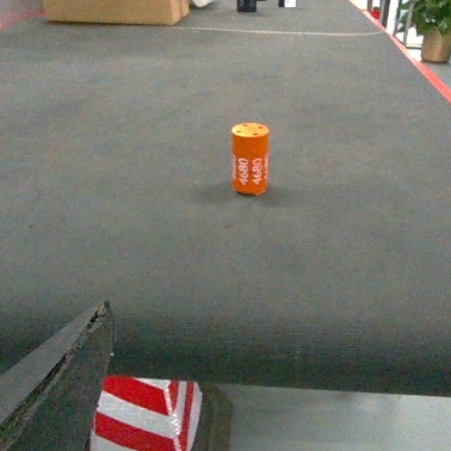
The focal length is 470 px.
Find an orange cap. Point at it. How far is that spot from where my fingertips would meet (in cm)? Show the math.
Where the fingertips would meet: pixel (293, 315), depth ≈ 10.1 cm
Orange cap: pixel (249, 158), depth ≈ 57.4 cm
Forward = object depth − fingertip depth = 57.4 − 10.1 = 47.3 cm
Right of the fingertips ≈ -1.0 cm
Down from the fingertips ≈ -8.3 cm
Distance = √(forward² + right² + down²) = √(47.3² + (-1.0)² + (-8.3)²) = 48.0 cm
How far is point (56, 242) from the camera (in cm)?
50.8
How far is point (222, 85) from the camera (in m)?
1.030
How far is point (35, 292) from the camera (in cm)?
44.6
